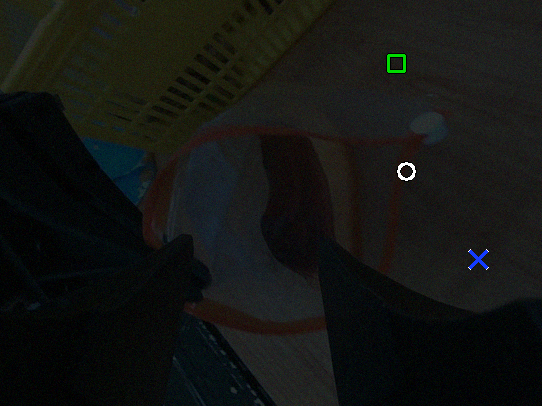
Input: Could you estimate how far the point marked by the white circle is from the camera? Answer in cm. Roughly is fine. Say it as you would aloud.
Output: Thirty-two centimetres.
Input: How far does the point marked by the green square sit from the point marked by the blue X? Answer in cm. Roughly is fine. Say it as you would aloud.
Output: Twenty-two centimetres.
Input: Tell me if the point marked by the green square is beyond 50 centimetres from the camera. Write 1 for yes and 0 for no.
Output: 0
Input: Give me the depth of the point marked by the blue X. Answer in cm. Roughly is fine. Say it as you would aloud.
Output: Twenty-eight centimetres.
